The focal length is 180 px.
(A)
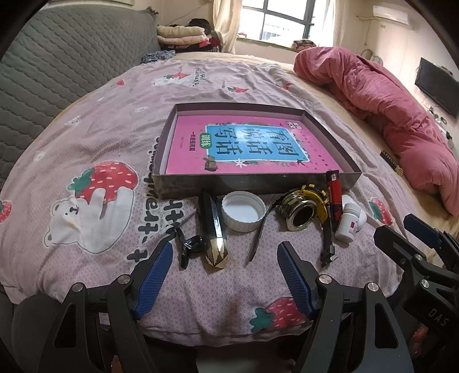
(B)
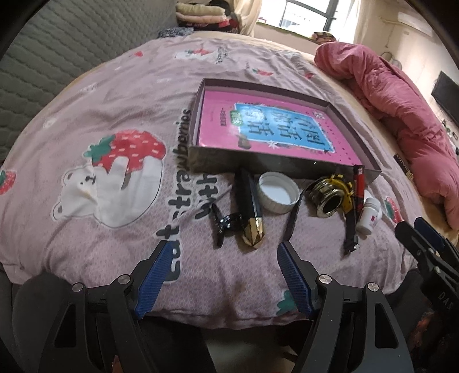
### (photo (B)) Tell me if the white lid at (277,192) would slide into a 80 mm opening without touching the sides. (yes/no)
Yes.

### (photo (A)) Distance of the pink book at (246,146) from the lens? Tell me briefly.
Its depth is about 280 mm.

